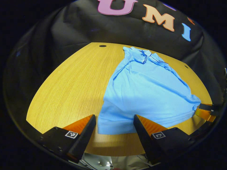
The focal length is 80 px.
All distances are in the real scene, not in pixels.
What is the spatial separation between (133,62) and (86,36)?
0.52 m

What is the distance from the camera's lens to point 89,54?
37.1cm

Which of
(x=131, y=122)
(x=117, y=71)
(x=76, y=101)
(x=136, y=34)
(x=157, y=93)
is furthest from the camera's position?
(x=136, y=34)

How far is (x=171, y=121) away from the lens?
0.476 feet

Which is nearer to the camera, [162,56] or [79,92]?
[79,92]

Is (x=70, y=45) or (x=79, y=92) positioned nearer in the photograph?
(x=79, y=92)

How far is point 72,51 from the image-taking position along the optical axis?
1.854ft

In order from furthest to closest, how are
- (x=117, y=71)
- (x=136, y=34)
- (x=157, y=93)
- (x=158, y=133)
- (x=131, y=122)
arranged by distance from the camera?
(x=136, y=34)
(x=117, y=71)
(x=157, y=93)
(x=131, y=122)
(x=158, y=133)

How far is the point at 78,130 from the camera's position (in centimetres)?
8.4

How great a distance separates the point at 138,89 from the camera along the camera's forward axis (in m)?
0.22

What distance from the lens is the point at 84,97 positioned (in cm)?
19.4

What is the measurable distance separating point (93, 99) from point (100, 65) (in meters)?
0.17

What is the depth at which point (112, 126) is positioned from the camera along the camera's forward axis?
0.476 ft

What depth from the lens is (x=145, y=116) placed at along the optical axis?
6.46 inches

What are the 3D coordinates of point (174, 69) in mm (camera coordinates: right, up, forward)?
(397, 122, 372)

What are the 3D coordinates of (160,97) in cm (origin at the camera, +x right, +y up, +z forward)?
(15.2, -4.3, 20.4)

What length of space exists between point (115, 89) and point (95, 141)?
165mm

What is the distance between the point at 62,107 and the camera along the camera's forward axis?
16.2cm

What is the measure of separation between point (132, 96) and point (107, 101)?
0.229 ft

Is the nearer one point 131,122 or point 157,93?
point 131,122

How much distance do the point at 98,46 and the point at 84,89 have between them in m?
0.42

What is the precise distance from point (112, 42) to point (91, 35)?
0.20 m

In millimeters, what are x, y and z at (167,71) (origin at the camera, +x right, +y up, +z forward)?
(266, 77, 298)
